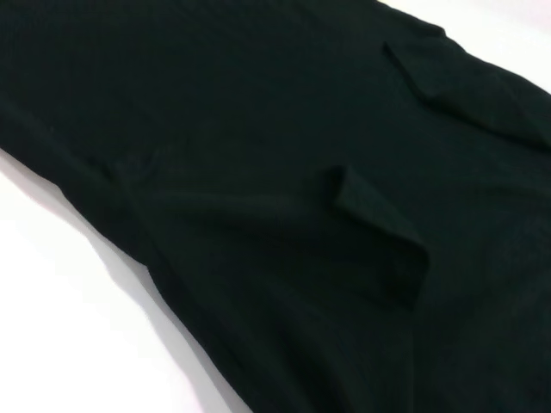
So how far away from us is pixel (179, 388) in this picture in centimetres? Answer in JSON. Answer: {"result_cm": 22.9}
Kindly provide the distance between pixel (545, 269) and pixel (545, 153). I need it in centimetres. Answer in JSON. Answer: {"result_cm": 13.9}
If I drew a straight line from pixel (179, 388) to pixel (533, 231), how long would it be in centimetres? Answer in JSON. Answer: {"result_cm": 26.3}
In terms of distance from the camera, by what margin does pixel (530, 164) exceed pixel (533, 231) in centimetres? Answer in JSON. Answer: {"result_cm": 5.7}
how far apart pixel (172, 229) and pixel (530, 164)
I need it in centimetres. Answer in JSON. Answer: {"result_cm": 29.6}
Estimate depth: pixel (545, 153). I need it in centimetres. Answer in JSON. Answer: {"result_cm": 43.4}
What's the front-to-back distance from pixel (172, 229) to pixel (545, 269), relative to the camera in centimetres? Answer in JSON. Answer: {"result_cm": 5.4}
